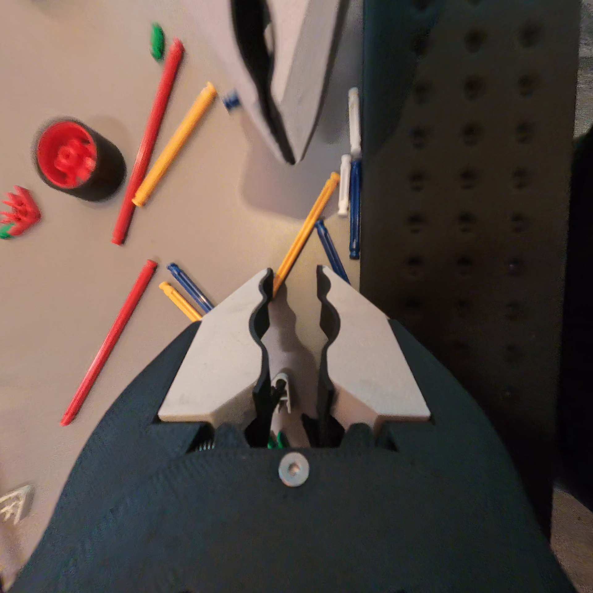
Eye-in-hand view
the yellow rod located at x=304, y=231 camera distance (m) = 0.149
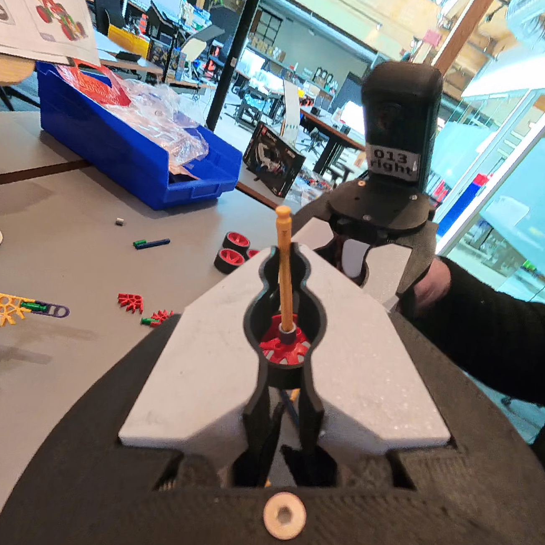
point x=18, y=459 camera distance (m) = 0.223
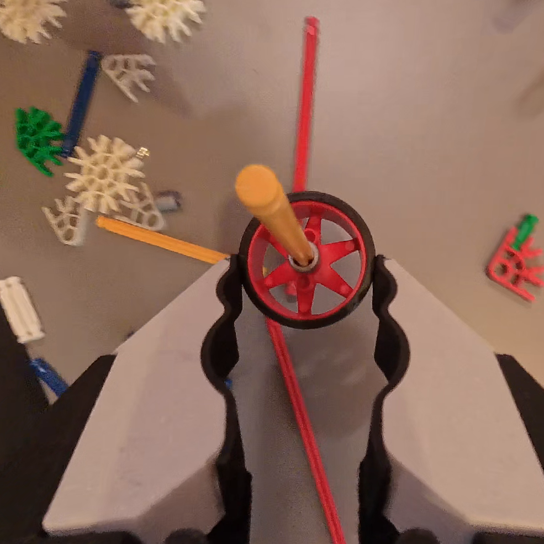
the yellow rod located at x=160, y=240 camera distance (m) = 0.219
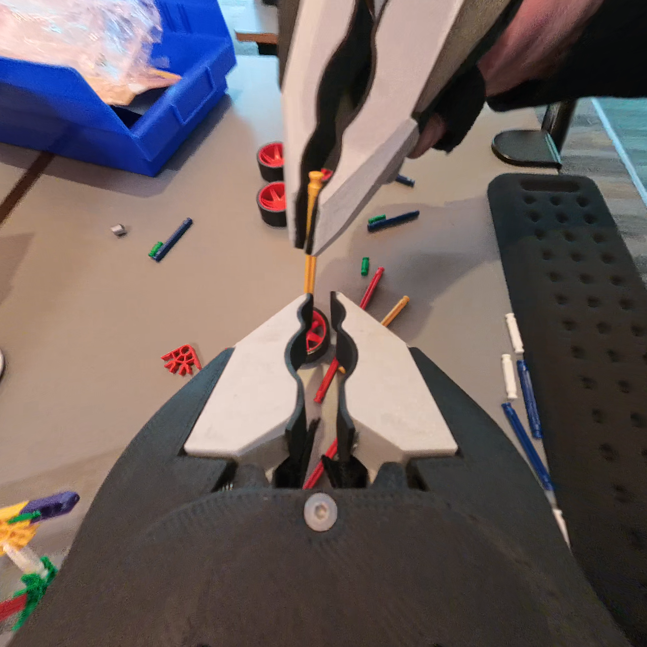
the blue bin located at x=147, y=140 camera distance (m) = 0.265
